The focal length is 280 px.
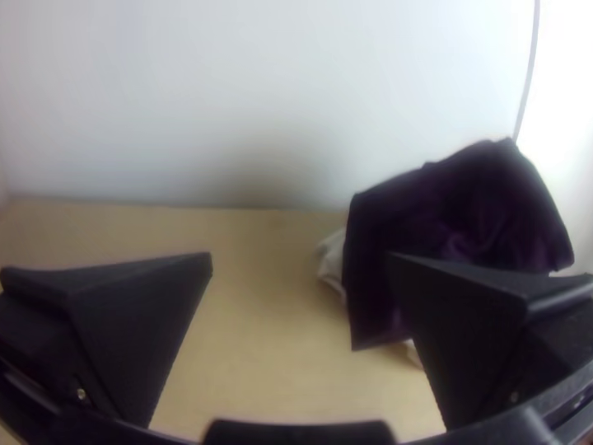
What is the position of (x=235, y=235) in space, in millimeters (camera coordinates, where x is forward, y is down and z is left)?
(513, 25, 111)

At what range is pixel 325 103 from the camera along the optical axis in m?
0.549

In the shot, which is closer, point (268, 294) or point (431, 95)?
point (268, 294)

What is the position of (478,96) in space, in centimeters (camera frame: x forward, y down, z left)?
(50.7, -27.8, -42.5)

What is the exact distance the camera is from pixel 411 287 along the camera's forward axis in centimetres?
9.0

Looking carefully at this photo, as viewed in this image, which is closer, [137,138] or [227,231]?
[227,231]

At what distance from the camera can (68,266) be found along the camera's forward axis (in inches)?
16.86

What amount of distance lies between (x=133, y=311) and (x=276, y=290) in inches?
14.56

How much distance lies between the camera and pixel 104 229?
1.687 ft

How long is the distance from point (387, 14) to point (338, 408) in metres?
0.649

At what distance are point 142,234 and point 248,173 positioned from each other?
0.948 feet

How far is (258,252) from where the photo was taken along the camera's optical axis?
1.576ft

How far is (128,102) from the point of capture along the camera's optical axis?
53.9 centimetres

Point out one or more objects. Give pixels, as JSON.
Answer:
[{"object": "dark cloth", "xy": [450, 223]}]

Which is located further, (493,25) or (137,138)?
(137,138)

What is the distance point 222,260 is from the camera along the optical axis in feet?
1.531

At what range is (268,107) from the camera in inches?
22.00

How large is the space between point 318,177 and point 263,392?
493mm
